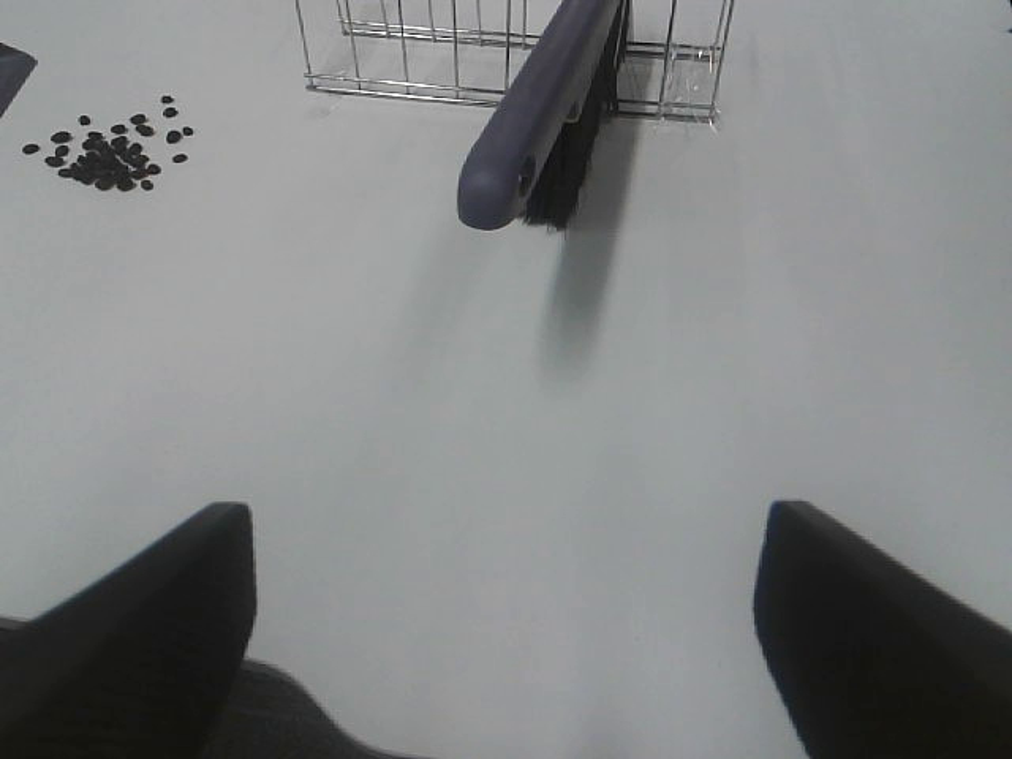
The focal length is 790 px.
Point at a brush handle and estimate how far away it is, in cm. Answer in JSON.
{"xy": [500, 173], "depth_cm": 32.7}
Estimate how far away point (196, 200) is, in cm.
51.4
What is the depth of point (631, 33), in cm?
62.8
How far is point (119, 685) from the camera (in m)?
0.080
